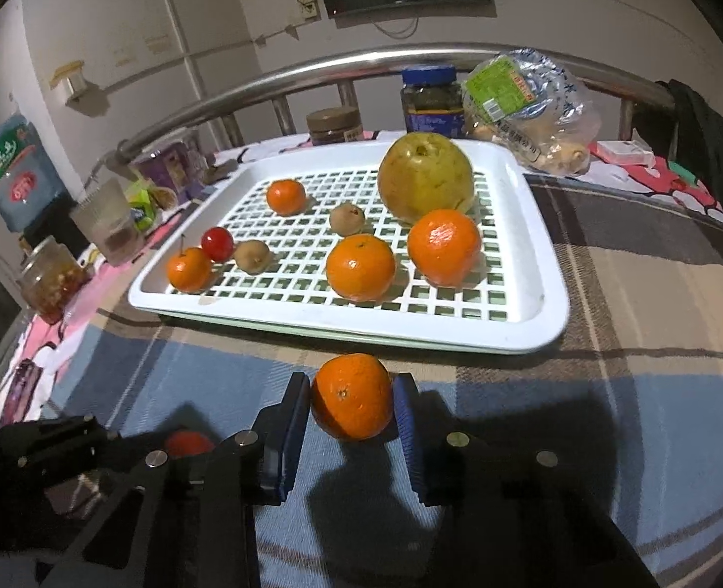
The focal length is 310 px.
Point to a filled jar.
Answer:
[52, 279]

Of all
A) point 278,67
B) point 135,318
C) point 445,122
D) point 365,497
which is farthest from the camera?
point 278,67

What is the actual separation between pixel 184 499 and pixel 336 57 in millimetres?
607

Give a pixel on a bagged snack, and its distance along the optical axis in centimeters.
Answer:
(524, 106), 25.8 centimeters

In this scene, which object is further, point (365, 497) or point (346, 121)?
point (346, 121)

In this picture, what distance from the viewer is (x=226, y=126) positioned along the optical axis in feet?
1.855

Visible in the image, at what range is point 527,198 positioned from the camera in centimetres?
19.5

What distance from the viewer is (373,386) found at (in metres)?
0.113

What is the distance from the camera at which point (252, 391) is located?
166 mm

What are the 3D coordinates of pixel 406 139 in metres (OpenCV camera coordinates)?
(0.031, -0.104, 0.184)

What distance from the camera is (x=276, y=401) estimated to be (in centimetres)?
15.9

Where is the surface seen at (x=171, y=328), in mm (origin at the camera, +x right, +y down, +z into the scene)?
(-157, 28, 216)

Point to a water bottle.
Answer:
[15, 175]

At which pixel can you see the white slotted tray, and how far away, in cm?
(351, 325), 13.9 cm

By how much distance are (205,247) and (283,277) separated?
0.266 feet

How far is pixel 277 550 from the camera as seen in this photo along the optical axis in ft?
0.328

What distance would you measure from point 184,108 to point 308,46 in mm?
1076

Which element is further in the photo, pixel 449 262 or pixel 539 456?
pixel 449 262

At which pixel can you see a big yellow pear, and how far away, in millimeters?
(425,175), 178 millimeters

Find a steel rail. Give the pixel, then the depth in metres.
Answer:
[301, 72], 0.447 metres

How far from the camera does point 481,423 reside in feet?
0.428

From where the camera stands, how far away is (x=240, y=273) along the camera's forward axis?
227 millimetres

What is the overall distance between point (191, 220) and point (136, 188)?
0.281 metres
